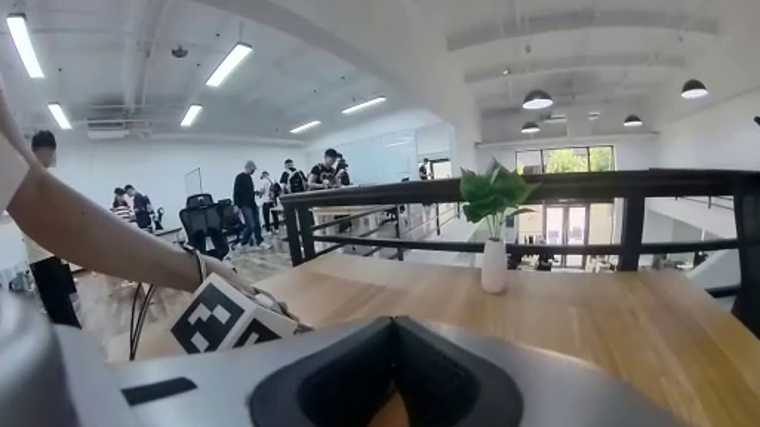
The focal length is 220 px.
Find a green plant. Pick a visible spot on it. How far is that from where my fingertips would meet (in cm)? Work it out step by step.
Where the fingertips would meet: pixel (379, 314), depth ≈ 10.7 cm
Green plant: pixel (497, 194), depth ≈ 37.9 cm
Forward = object depth - fingertip depth = 37.9 - 10.7 = 27.2 cm
Right of the fingertips ≈ 19.2 cm
Down from the fingertips ≈ -7.8 cm
Distance = √(forward² + right² + down²) = √(27.2² + 19.2² + (-7.8)²) = 34.2 cm
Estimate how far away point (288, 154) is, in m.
5.812
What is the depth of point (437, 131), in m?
4.659
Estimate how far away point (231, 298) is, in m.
0.135
